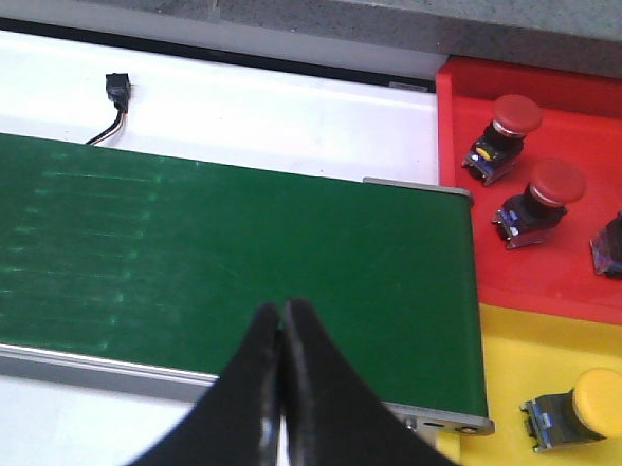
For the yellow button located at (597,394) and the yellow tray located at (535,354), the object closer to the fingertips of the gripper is the yellow button.
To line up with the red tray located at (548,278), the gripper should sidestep right.
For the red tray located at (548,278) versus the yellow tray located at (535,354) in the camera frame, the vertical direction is up.
